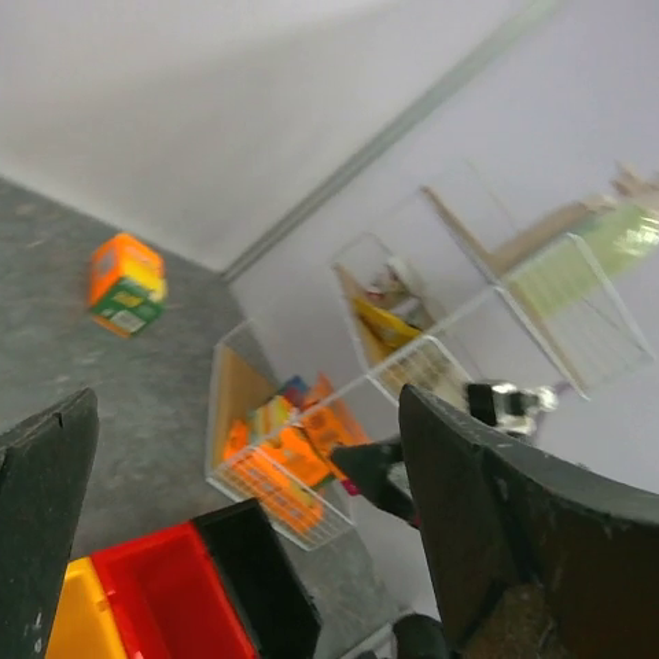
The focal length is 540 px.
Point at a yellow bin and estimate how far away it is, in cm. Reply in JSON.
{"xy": [85, 630], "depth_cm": 35.6}
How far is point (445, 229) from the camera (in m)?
0.945
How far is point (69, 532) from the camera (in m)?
0.125
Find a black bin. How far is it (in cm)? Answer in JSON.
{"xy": [275, 607], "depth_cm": 55.4}
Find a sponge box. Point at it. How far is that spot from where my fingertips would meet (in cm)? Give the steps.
Where the fingertips would meet: at (245, 401), depth ≈ 14.9 cm
Sponge box: at (128, 284), depth ≈ 67.3 cm
Forward = object depth - fingertip depth = 67.3 - 14.9 = 52.4 cm
Right of the fingertips ≈ -15.5 cm
Down from the fingertips ≈ -7.7 cm
Straight-line distance = √(forward² + right² + down²) = √(52.4² + (-15.5)² + (-7.7)²) = 55.2 cm
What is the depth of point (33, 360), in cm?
56.2
